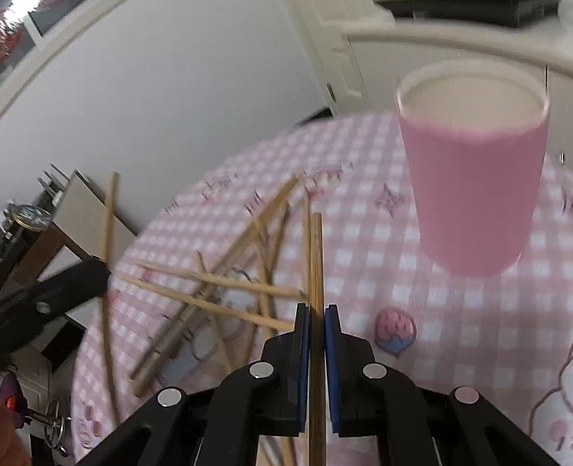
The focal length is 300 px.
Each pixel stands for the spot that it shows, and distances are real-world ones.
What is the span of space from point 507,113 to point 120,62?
153.3 centimetres

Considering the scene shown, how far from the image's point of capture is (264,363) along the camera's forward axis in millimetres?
82

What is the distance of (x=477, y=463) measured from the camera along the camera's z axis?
38mm

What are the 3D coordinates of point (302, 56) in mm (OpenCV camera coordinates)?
(70, -998, 1474)

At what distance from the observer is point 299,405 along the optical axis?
0.070m

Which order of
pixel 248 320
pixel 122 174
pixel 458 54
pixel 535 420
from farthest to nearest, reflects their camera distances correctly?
pixel 122 174 > pixel 458 54 > pixel 248 320 > pixel 535 420

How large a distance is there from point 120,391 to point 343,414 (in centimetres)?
27.6

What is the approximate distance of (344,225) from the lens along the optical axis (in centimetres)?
25.0

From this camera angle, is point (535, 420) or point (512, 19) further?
point (512, 19)

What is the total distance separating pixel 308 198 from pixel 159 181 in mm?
1431

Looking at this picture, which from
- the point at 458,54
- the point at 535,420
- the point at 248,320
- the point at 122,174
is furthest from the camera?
the point at 122,174

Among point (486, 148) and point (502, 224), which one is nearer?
point (486, 148)

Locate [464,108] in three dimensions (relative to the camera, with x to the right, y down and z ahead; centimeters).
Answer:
(10.9, -7.9, 14.9)

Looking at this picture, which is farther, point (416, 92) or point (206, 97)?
point (206, 97)

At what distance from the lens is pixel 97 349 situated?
292 mm

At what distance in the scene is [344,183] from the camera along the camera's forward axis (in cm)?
28.3

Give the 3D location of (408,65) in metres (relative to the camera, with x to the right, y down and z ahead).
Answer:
(0.196, -0.280, 0.408)

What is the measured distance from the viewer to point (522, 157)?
0.100 meters

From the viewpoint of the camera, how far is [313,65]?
1505 mm

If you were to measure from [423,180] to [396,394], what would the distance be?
0.391 feet

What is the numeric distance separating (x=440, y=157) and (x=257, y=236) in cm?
19.0

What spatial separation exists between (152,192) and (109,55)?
2.571 feet

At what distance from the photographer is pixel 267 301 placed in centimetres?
23.1
